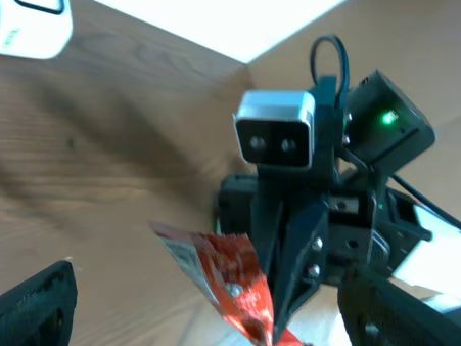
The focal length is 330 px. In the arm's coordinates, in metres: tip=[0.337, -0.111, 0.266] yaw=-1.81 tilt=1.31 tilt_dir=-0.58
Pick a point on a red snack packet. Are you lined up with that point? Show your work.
Red snack packet: pixel (216, 258)
Spot straight below the gripper: left of the image
Gap right in the image ≈ 0.010 m
Gap up in the image ≈ 0.010 m
Image right, in the arm's axes = (cos(yaw), sin(yaw)) = (cos(-1.81), sin(-1.81)) = (-0.237, -0.972)
Image up, in the arm's axes = (-sin(yaw), cos(yaw)) = (0.972, -0.237)
Move = gap right · image right + gap up · image up = 0.010 · (-0.237, -0.972) + 0.010 · (0.972, -0.237) = (0.007, -0.012) m
Target = tip + move = (0.337, -0.111) + (0.007, -0.012) = (0.344, -0.123) m
Length of the move = √(0.007² + (-0.012)²) = 0.014 m
Lined up (within 0.02 m)? 0.014 < 0.02, so yes
